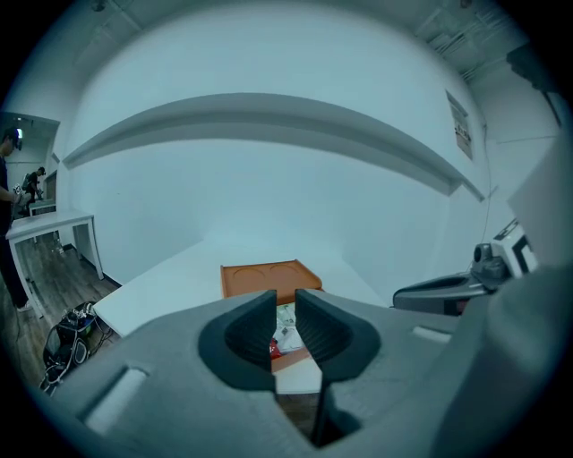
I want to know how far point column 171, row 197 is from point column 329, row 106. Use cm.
93 cm
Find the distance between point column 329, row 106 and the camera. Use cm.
44 cm
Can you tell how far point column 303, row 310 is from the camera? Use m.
0.09 m
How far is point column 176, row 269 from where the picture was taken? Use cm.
39 cm
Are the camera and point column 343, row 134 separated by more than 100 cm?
Nope
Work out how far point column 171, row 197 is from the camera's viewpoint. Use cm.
63 cm
